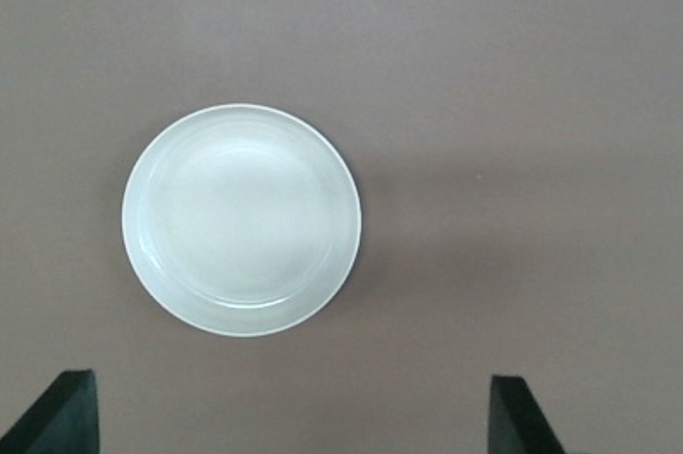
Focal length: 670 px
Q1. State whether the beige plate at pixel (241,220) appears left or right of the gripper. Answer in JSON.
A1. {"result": "left"}

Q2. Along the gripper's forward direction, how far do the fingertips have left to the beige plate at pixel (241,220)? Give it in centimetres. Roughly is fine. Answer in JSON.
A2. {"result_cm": 41}

